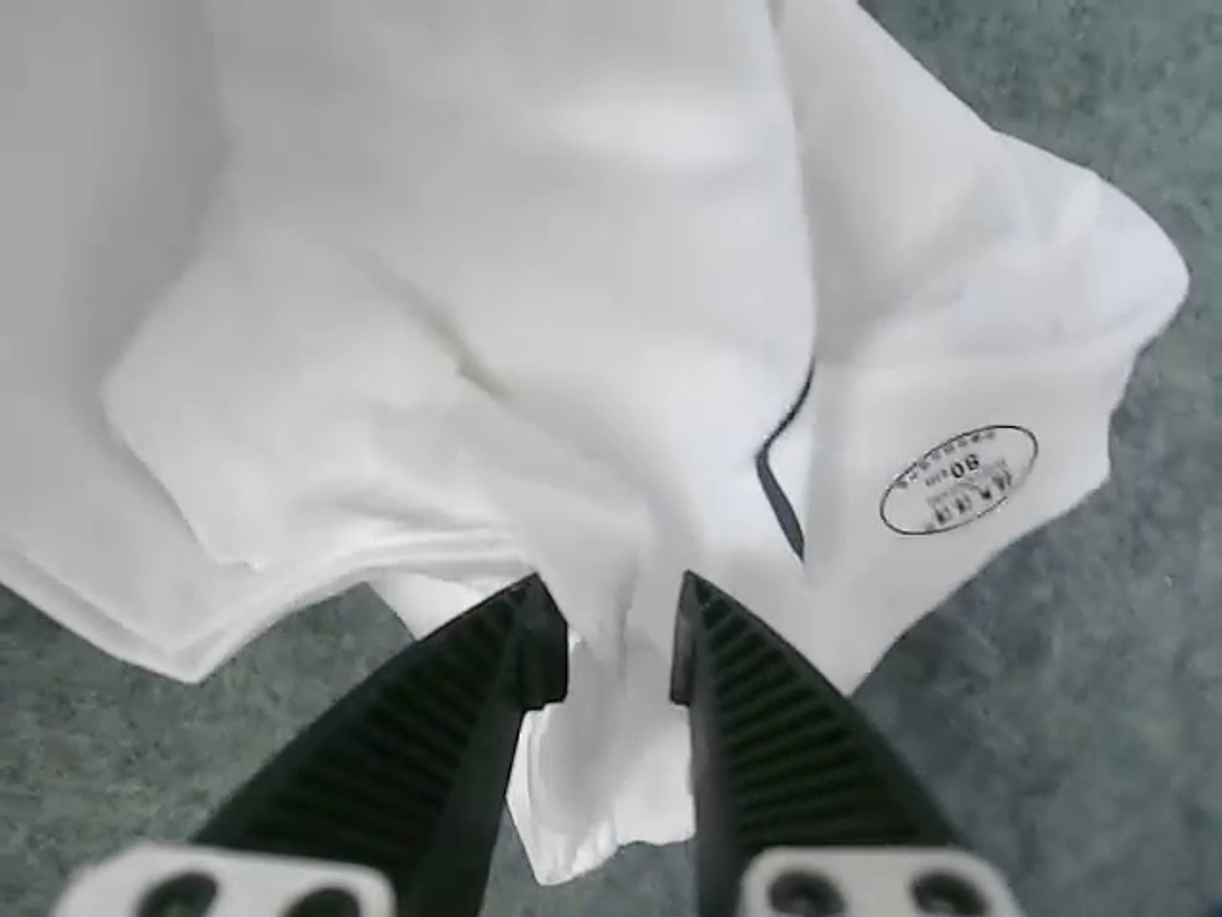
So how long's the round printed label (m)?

Around 0.032m long.

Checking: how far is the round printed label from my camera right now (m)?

Roughly 0.164m.

